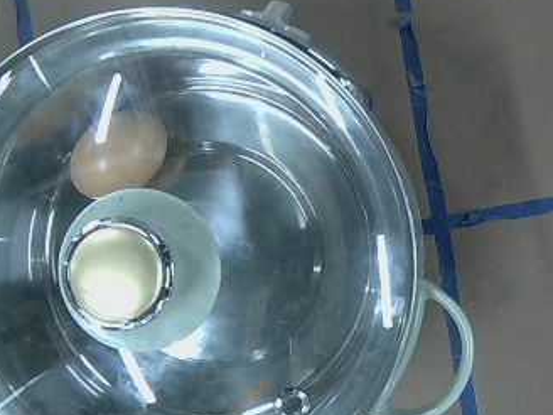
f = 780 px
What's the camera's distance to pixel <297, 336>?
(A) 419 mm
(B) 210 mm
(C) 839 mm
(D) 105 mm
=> A
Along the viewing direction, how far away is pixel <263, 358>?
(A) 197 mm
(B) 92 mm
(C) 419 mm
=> C
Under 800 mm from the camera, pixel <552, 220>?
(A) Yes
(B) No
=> A
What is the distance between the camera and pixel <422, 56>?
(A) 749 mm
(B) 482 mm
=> B
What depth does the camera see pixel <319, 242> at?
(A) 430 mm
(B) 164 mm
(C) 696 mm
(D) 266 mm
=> A
